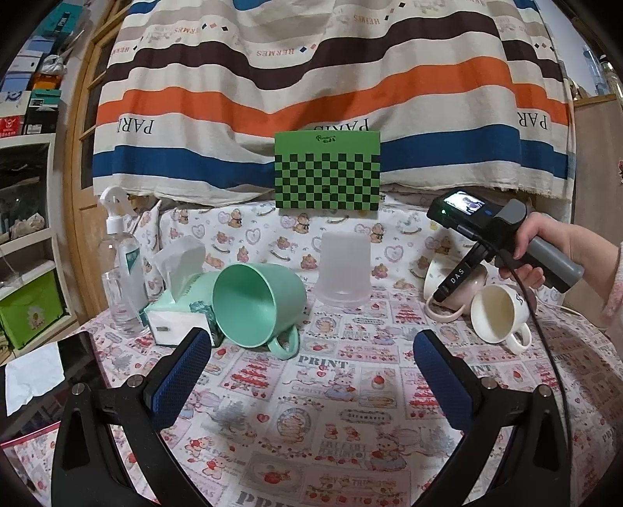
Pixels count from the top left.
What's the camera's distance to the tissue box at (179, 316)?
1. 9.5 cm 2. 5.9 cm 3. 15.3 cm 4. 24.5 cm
4.
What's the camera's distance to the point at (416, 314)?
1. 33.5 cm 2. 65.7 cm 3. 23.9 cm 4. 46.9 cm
1.
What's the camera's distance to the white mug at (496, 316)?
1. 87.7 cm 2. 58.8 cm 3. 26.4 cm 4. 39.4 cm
3.
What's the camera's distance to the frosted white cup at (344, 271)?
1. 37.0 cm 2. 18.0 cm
1.
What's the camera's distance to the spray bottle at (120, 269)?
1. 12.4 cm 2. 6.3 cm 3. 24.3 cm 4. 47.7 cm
3.
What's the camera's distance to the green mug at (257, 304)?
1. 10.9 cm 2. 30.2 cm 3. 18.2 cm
2.
